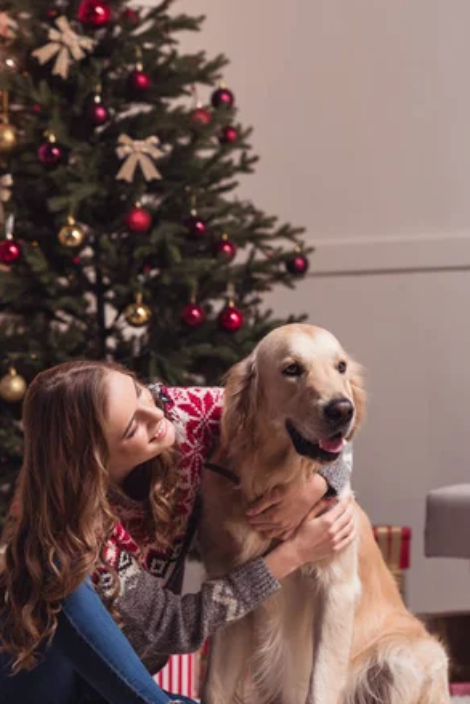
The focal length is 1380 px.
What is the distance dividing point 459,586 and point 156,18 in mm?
2010

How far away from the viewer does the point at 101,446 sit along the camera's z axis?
2.17 m

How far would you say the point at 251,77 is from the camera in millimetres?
4981

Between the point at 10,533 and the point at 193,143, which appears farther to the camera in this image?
the point at 193,143

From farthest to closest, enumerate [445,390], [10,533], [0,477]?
1. [445,390]
2. [0,477]
3. [10,533]

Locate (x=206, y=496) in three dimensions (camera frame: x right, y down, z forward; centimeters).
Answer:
(-5, 26, 246)

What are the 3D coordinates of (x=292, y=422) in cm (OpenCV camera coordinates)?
(10, 12, 232)

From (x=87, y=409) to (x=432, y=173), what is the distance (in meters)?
2.65

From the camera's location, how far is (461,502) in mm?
3295

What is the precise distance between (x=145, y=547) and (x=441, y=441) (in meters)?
2.25

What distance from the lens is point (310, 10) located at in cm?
486

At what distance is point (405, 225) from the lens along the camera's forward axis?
4623mm

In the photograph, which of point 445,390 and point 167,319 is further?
point 445,390

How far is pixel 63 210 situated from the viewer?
351 cm

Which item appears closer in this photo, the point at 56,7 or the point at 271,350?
the point at 271,350

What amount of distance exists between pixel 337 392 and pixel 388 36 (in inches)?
106

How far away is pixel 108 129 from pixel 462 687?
1.71 m

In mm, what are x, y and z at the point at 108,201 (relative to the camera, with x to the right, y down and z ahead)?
(-334, -397, 3650)

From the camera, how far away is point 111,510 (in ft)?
7.48

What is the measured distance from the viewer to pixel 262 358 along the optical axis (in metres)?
2.39

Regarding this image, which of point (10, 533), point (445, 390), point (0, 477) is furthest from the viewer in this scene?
point (445, 390)

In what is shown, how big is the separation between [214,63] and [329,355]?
1621 millimetres

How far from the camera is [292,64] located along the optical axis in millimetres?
4897
